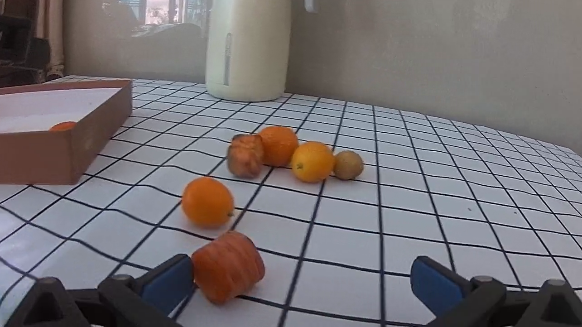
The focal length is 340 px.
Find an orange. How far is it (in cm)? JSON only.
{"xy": [207, 200], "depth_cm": 19.6}
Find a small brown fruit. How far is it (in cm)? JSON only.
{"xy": [348, 164], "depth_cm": 28.3}
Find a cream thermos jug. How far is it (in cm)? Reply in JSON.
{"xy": [250, 23], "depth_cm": 45.4}
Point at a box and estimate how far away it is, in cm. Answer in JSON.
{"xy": [21, 151], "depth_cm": 20.3}
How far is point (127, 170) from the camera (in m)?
0.26
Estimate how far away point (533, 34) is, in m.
0.49
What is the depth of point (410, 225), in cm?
23.5
